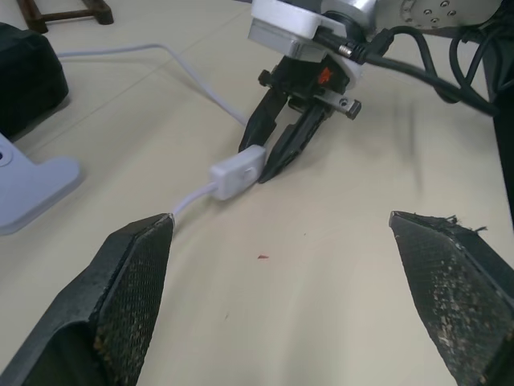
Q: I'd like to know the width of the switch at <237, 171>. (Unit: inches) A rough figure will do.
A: Best guess: 1 in.
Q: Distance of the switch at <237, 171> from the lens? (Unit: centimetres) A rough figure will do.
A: The switch at <237, 171> sits about 23 cm away.
